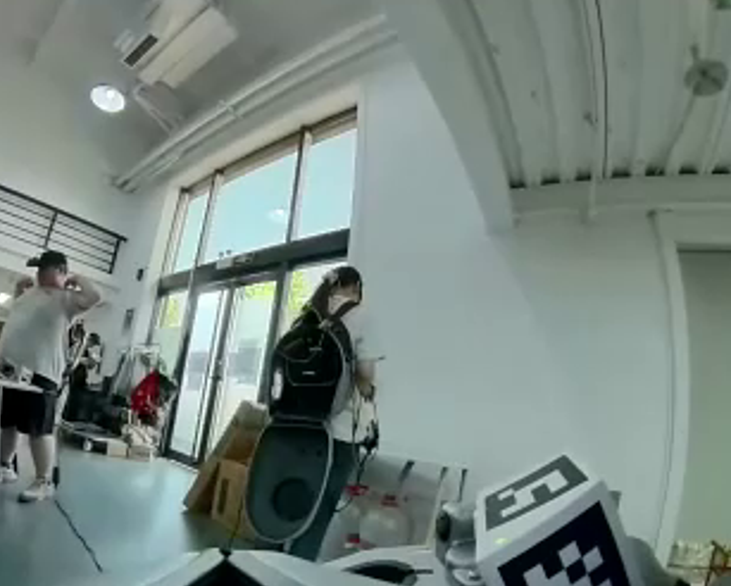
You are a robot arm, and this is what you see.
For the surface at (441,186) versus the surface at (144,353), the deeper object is the surface at (144,353).
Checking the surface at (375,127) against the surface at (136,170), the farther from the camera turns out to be the surface at (136,170).
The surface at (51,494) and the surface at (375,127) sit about four hundred twenty-four centimetres from each other.
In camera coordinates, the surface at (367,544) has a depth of one hundred seventy-four centimetres.
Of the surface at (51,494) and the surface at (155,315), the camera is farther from the surface at (155,315).
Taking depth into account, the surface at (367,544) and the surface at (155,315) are four hundred fifty-eight centimetres apart.
